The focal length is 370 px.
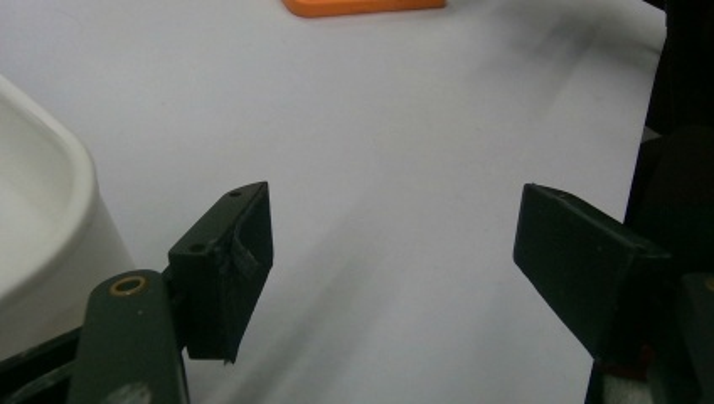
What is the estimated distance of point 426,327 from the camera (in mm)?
161

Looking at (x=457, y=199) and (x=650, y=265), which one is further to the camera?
(x=457, y=199)

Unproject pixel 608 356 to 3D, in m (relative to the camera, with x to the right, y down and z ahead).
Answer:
(0.051, 0.031, 0.073)

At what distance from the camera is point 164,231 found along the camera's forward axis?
0.161 meters

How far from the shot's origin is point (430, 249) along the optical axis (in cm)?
18.4

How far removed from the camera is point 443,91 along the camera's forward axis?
10.22 inches

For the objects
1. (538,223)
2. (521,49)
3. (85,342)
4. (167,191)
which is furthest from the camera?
(521,49)

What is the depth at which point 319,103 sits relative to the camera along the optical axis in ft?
0.746

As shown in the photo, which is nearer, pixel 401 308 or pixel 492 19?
pixel 401 308

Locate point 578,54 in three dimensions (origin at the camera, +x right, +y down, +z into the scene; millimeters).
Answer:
(201, -134, 329)

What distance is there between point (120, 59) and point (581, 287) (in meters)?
0.254

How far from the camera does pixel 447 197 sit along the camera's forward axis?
0.205 m

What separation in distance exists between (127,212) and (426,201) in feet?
0.479

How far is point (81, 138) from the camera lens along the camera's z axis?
17.9cm

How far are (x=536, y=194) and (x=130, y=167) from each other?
17.6 cm

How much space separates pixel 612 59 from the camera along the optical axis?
33.5cm
